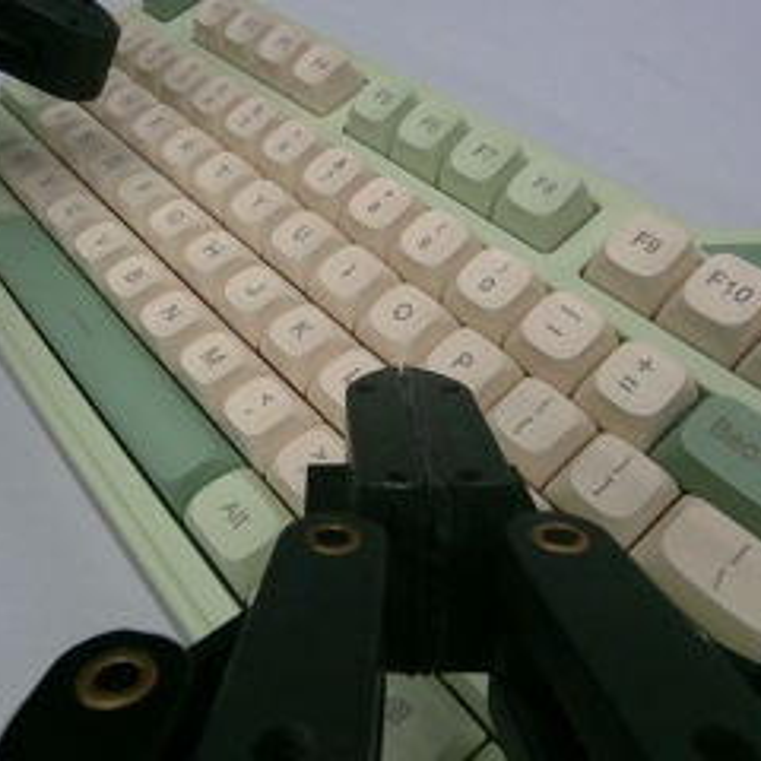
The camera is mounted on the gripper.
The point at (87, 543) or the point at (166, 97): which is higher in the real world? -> point at (166, 97)
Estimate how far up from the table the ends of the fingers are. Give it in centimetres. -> 5.3
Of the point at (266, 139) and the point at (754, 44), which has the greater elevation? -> point at (266, 139)
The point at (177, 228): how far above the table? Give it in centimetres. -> 3.0
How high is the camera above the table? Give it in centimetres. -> 14.9
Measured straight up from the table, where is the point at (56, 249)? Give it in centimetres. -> 2.5
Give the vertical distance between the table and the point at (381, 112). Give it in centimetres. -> 3.7
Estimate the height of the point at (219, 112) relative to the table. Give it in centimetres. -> 3.3
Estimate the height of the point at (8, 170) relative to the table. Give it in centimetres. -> 2.8
